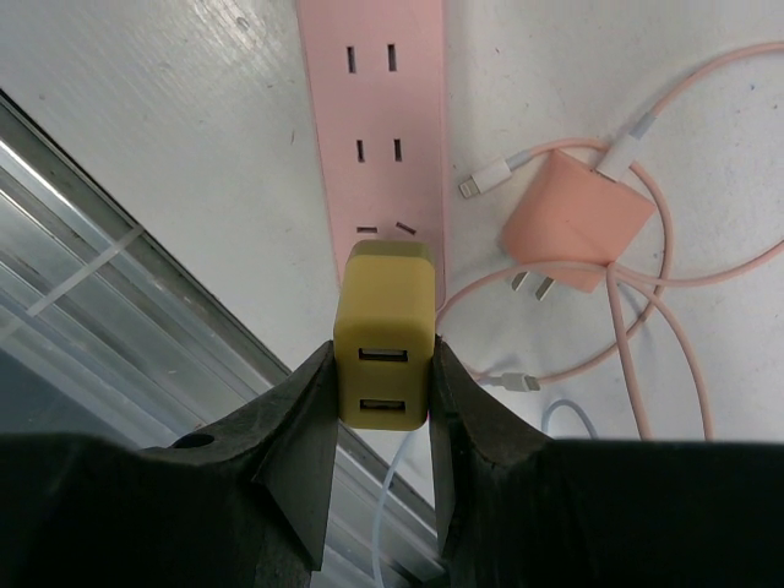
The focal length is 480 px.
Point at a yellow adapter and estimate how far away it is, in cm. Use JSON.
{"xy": [385, 321], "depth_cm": 12.7}
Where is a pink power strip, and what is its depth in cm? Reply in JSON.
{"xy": [374, 52], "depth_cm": 14.6}
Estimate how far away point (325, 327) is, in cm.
23.3
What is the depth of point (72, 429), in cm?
26.0
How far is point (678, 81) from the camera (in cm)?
17.9
